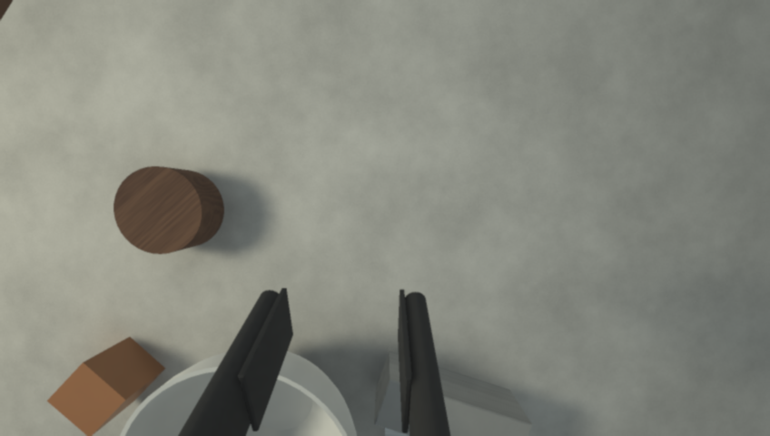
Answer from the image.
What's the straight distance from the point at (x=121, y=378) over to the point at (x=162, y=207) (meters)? 0.127 meters
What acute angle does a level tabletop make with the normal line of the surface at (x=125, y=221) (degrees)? 90 degrees
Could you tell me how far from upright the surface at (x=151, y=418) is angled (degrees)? 10 degrees
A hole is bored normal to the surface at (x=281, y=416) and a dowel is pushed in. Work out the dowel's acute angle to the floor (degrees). 90 degrees
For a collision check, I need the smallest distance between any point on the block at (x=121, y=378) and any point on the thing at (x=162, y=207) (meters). 0.084 meters
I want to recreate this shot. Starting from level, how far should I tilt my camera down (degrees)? 86 degrees
